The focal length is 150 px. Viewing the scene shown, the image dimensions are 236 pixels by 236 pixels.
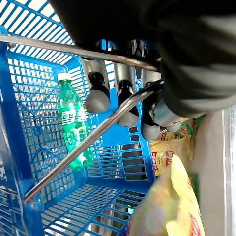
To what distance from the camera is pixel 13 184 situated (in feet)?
0.524

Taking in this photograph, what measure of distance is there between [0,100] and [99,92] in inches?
3.80

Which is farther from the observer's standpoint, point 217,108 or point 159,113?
point 159,113

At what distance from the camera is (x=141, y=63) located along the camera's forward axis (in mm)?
90

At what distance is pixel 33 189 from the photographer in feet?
0.497

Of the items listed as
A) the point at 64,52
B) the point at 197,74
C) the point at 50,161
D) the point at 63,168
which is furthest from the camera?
the point at 50,161

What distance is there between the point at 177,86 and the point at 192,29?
0.024m

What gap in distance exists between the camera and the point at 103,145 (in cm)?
42.7

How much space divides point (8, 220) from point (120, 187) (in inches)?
9.64

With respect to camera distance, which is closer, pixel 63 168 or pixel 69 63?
pixel 63 168

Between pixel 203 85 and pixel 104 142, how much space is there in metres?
0.382

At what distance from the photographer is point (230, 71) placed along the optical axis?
53 mm

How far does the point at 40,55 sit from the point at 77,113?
0.500 ft

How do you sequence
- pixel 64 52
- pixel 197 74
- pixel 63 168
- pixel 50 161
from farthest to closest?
pixel 50 161
pixel 63 168
pixel 64 52
pixel 197 74

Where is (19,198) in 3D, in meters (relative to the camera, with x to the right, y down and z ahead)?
(-0.100, 0.083, 0.158)

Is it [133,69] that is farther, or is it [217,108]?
[133,69]

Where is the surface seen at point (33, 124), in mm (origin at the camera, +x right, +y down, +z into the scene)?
(-181, 14, 342)

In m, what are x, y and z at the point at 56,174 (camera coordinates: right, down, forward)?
(-0.056, 0.052, 0.142)

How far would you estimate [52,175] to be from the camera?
142mm

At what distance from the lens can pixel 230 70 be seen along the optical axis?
0.172 ft

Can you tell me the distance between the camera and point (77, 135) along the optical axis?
34.3cm

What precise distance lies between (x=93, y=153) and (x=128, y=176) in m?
0.108

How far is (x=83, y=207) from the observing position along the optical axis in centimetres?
30.8
